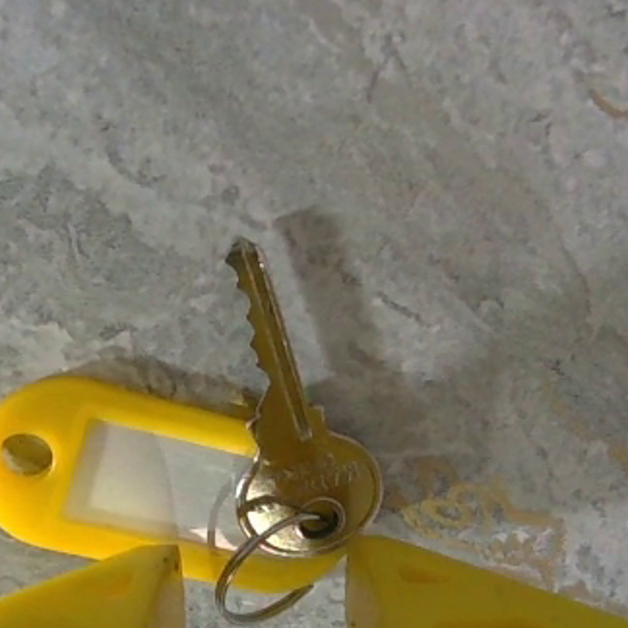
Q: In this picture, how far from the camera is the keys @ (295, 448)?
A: 9.1 cm
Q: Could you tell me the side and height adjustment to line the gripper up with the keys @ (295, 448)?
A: Right: 0.3 cm; up: 1.6 cm
